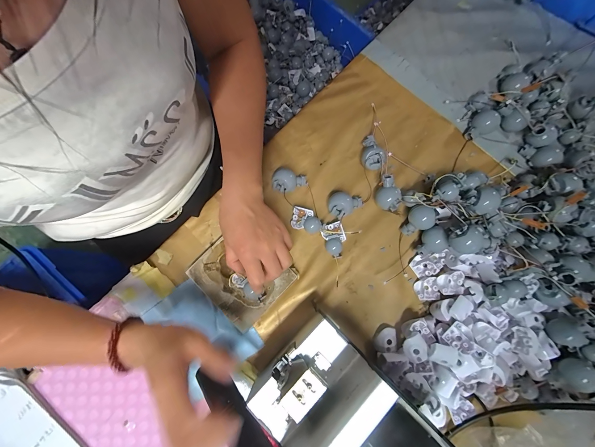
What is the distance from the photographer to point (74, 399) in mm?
340

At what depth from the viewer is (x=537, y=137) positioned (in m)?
0.422

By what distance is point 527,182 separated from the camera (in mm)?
400

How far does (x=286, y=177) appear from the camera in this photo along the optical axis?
0.374 meters

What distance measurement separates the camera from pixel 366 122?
1.433 feet

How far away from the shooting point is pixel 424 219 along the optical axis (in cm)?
36.7

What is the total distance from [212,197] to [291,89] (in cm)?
49.6

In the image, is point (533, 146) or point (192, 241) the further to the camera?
point (533, 146)

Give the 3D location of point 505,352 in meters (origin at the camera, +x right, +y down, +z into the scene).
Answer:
(0.281, 0.174, 0.344)

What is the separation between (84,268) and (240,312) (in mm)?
873

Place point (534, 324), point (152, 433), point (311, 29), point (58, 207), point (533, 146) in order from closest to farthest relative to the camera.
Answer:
point (58, 207) < point (152, 433) < point (534, 324) < point (533, 146) < point (311, 29)

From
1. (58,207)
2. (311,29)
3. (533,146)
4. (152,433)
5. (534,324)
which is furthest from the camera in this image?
(311,29)

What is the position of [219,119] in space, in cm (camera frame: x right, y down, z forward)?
(-9.7, -12.9, 31.6)

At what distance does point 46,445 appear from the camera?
32.5cm

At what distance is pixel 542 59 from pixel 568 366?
516mm

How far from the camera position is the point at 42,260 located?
0.795 metres

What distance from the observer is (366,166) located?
0.400 meters

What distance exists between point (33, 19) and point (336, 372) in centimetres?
36.8

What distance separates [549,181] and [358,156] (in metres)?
0.275

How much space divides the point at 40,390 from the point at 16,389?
0.088 feet

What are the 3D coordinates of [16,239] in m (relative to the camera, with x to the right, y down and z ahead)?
(-1.223, 0.071, 1.110)

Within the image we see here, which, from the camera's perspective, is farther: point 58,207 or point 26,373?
point 26,373
